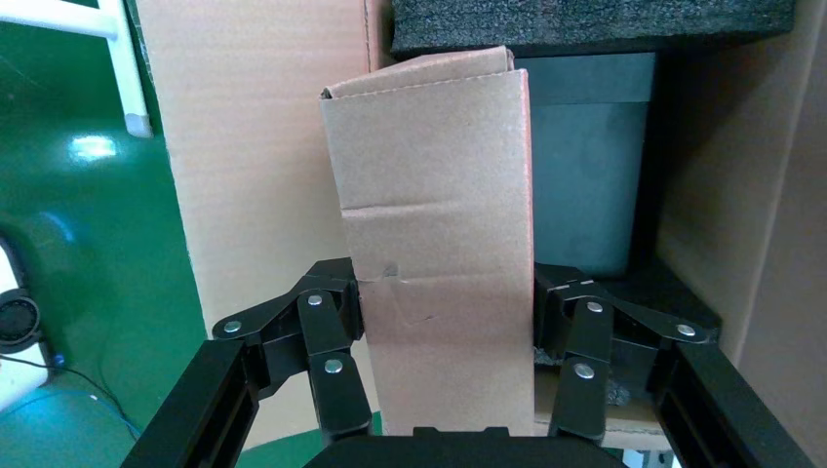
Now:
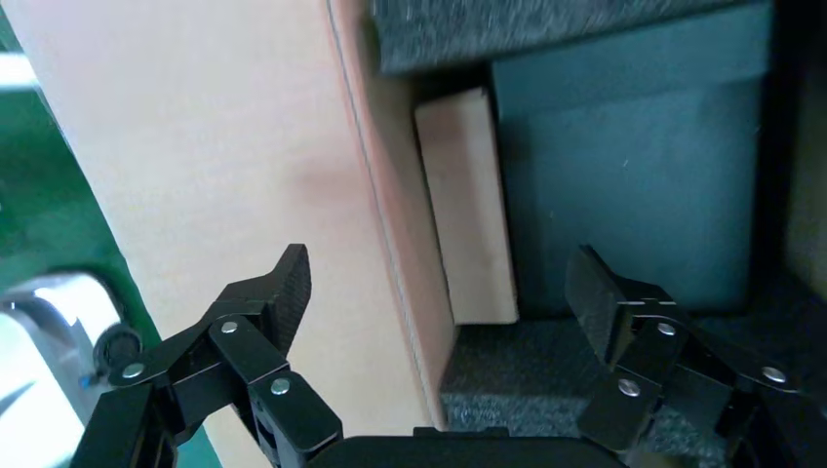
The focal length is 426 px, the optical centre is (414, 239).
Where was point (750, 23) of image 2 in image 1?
[643, 63]
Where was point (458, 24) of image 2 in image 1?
[458, 23]
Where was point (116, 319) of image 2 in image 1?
[15, 285]
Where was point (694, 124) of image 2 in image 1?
[603, 132]
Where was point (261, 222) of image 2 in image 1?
[285, 145]
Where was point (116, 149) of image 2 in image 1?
[182, 64]
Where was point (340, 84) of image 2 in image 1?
[364, 50]
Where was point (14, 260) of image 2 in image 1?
out of view
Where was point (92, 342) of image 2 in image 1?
out of view
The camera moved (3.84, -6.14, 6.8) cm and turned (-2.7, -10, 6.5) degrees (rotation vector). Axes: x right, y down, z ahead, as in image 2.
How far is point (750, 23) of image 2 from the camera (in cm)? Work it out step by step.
Same point in image 1: (643, 63)
Lens distortion: small
Corrected for the turn = (643, 63) rotated by (2.7, 10, -6.5) degrees = (730, -17)
Shift in y = -17 - 23 = -40 px
Pixels from centre = -17 - 239 = -256 px
Depth = (focal length × move down - pixels from centre × move ahead) / shift = (426 × (-6.14) - (-256) × 6.8) / (-40) = (-2615.64 - (-1740.8)) / (-40) = -874.84 / (-40) = 21.9 cm
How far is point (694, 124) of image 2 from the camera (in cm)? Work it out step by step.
Same point in image 1: (603, 132)
Lens distortion: small
Corrected for the turn = (603, 132) rotated by (2.7, 10, -6.5) degrees = (687, 71)
Shift in y = 71 - 124 = -53 px
Pixels from centre = 71 - 239 = -168 px
Depth = (focal length × move down - pixels from centre × move ahead) / shift = (426 × (-6.14) - (-168) × 6.8) / (-53) = (-2615.64 - (-1142.4)) / (-53) = -1473.24 / (-53) = 27.8 cm
